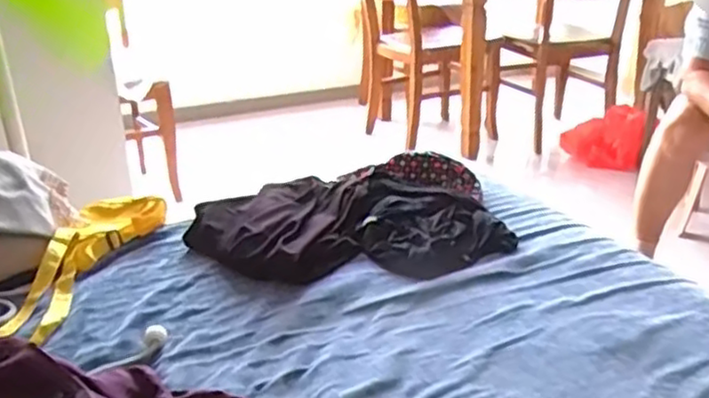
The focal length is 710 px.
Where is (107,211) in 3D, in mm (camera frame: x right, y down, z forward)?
(-418, 22, 1195)

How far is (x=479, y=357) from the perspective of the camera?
825 millimetres

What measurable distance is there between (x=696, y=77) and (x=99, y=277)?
141.9cm

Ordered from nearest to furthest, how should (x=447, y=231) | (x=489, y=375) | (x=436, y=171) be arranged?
(x=489, y=375) < (x=447, y=231) < (x=436, y=171)

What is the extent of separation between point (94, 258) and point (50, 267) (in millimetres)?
68

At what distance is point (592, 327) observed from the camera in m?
0.872

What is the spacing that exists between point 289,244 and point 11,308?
38.2 cm

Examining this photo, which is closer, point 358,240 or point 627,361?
point 627,361

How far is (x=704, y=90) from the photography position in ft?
5.348

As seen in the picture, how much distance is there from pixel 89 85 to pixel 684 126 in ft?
4.561

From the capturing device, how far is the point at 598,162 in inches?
104.98

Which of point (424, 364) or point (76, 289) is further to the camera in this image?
point (76, 289)

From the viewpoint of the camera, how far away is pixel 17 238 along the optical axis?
40.04 inches

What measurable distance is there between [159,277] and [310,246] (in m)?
0.221

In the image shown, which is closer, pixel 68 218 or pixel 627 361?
pixel 627 361

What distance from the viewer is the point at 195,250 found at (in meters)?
1.075

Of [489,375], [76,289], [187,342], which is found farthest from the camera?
[76,289]

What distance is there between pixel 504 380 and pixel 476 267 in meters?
0.260

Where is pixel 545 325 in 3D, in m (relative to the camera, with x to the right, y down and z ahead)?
(0.240, 0.159, 0.884)

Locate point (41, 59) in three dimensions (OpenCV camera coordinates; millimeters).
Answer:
(-644, -288, 1450)

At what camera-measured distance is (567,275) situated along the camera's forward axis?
1.001m

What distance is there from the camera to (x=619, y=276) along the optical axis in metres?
0.986

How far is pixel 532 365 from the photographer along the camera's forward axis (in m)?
0.809
